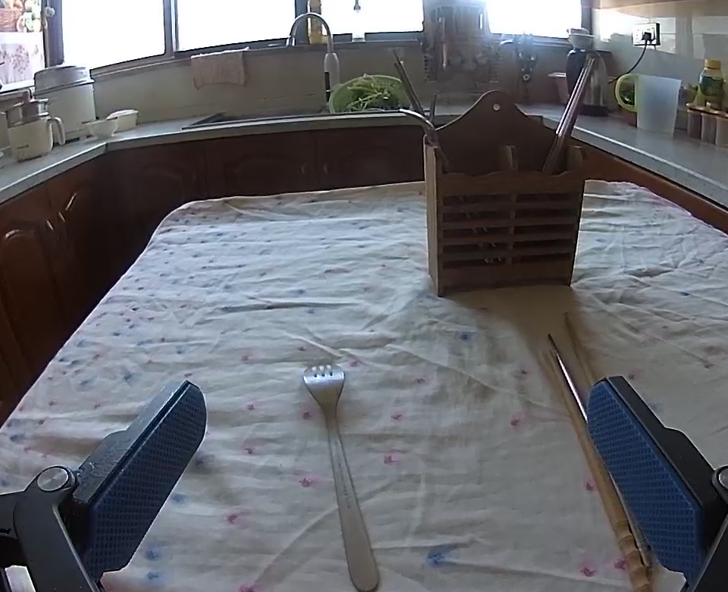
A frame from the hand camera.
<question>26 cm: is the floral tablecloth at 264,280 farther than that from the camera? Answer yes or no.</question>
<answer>Yes.</answer>
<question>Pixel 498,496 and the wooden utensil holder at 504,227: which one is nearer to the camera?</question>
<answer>pixel 498,496</answer>
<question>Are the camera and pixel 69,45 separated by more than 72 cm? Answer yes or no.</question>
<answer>Yes.</answer>
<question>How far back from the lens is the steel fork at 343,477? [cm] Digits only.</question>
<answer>25.2</answer>
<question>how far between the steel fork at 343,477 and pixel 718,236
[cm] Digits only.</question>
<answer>58.1</answer>
